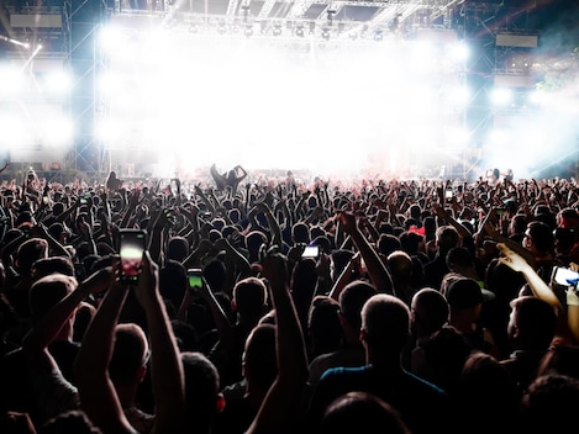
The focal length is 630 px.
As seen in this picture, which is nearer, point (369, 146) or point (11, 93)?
point (11, 93)

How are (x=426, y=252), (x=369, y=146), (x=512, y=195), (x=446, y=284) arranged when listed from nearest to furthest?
1. (x=446, y=284)
2. (x=426, y=252)
3. (x=512, y=195)
4. (x=369, y=146)

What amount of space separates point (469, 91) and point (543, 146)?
6.61 m

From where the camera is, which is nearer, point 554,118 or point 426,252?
point 426,252

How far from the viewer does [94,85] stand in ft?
89.9

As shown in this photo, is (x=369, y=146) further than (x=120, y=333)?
Yes

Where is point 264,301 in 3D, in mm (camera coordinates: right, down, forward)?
(-166, 565, 4212)

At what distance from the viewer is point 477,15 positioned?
110 feet

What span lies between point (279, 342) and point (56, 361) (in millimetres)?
1268

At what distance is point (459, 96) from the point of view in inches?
1336

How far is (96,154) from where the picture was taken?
27108mm

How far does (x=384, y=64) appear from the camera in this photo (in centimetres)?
3358

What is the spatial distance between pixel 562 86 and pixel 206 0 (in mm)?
19990

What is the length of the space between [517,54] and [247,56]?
16.1 meters

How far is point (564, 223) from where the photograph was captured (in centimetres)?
757

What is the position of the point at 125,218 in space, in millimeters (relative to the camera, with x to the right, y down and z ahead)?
(-2156, 24, 8182)

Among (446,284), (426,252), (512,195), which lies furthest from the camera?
(512,195)

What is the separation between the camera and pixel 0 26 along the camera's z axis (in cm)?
3413

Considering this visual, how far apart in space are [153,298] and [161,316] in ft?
0.25

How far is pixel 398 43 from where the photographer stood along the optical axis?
3248 centimetres

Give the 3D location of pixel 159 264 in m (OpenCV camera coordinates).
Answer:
(-1.02, 0.38, 4.93)

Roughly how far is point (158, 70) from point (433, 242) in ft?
85.4

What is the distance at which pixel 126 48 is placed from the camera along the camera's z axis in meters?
30.0
